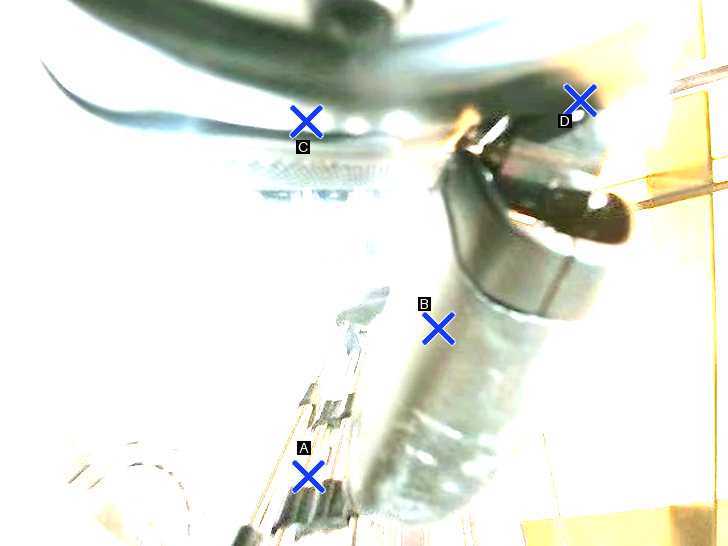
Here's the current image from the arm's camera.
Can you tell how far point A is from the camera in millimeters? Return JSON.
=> {"estimate_mm": 106}
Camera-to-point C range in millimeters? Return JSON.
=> {"estimate_mm": 55}
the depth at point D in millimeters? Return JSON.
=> {"estimate_mm": 49}
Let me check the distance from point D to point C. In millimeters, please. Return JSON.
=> {"estimate_mm": 41}
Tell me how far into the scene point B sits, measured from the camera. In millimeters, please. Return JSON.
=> {"estimate_mm": 51}
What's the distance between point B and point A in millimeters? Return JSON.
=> {"estimate_mm": 81}
